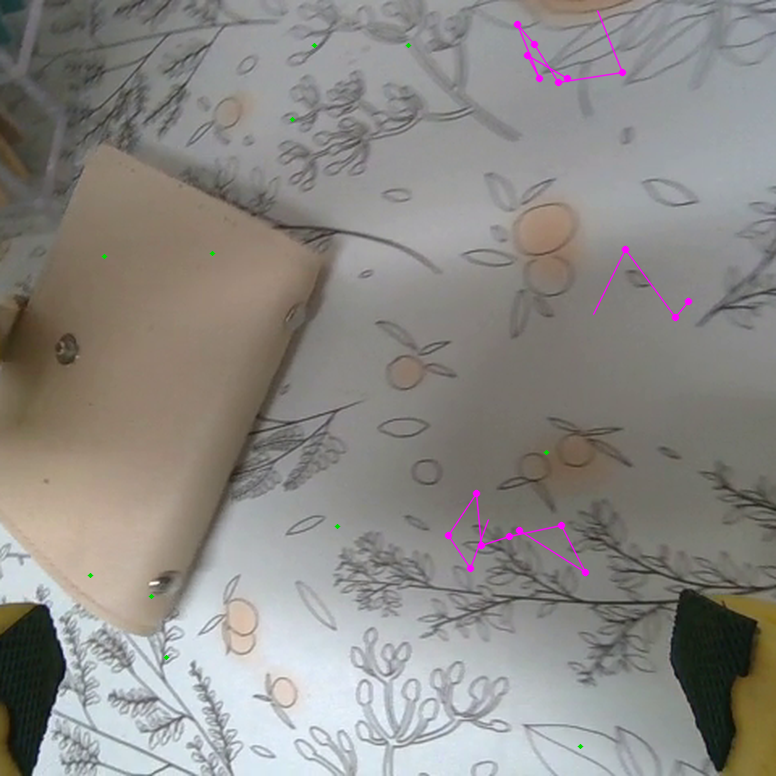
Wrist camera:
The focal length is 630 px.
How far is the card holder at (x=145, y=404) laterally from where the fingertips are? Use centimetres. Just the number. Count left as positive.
5.4
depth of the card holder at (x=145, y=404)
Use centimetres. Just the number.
15.6
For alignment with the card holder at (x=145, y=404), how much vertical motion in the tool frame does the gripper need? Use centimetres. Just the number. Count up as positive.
0.2
